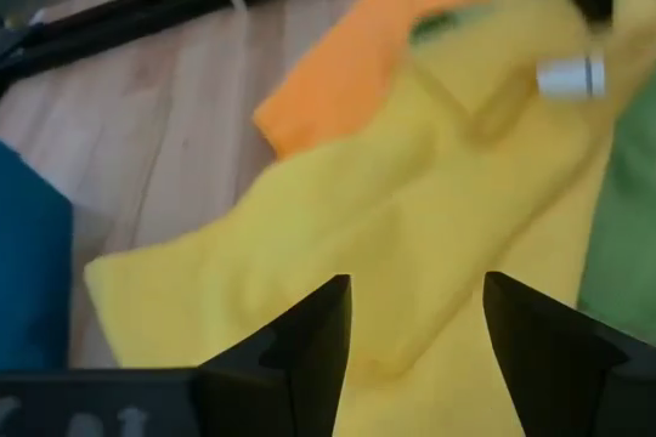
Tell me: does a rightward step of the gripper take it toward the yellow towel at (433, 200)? yes
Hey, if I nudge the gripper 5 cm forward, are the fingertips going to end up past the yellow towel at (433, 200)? no
